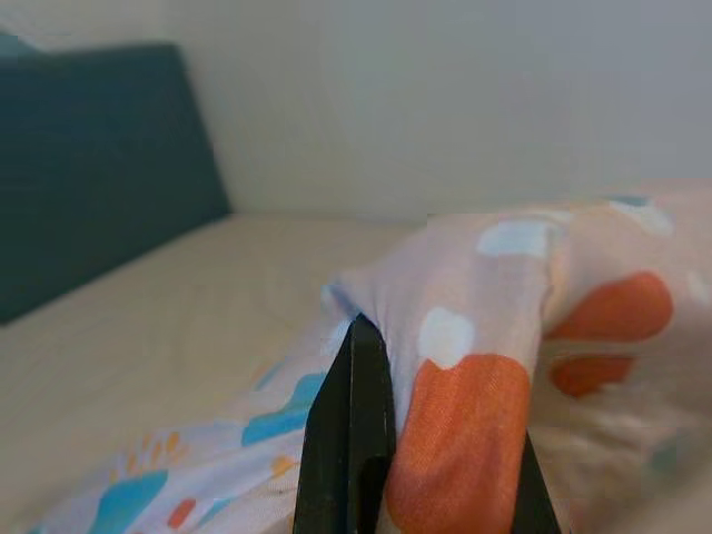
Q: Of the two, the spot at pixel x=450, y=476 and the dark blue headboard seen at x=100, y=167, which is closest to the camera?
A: the spot at pixel x=450, y=476
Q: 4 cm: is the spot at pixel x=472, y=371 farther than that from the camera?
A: yes
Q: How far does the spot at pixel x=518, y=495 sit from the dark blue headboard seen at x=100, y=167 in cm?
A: 103.0 cm
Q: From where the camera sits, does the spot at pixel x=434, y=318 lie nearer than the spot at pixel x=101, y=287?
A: yes
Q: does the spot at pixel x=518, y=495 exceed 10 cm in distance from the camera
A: no
